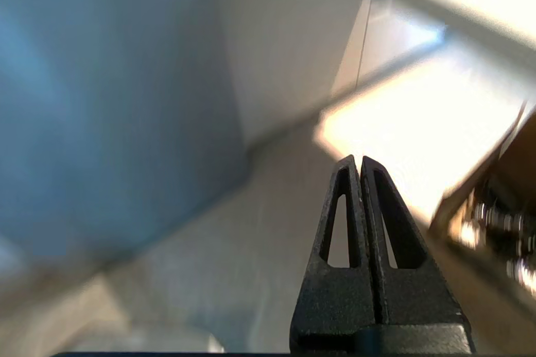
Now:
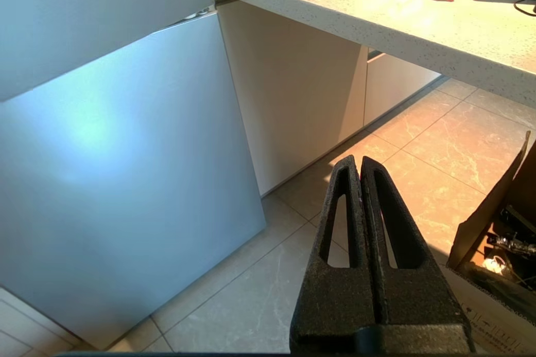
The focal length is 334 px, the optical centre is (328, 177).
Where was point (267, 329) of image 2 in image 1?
[246, 273]
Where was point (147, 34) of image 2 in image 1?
out of view
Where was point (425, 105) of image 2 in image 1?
[424, 65]
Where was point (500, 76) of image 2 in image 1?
[512, 46]
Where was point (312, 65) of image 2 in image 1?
[311, 8]
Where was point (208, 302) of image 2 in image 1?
[187, 244]
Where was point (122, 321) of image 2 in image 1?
[99, 256]
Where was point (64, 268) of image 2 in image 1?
[37, 200]
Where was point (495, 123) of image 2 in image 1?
[491, 92]
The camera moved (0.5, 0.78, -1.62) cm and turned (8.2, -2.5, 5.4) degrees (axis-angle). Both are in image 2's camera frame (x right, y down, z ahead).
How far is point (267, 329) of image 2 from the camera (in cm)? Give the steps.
Same point in image 1: (246, 273)
Lens distortion: small
With the camera's turn undone = (246, 273) rotated by (-8.2, 2.5, -5.4) degrees = (269, 333)
Shift in y = 333 − 329 = 4 px, too small to triangulate
Depth by eye ≈ 98.7 cm
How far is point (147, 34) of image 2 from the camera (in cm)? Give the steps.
Same point in image 1: out of view, so can't triangulate
Depth by eye ≈ 63.7 cm
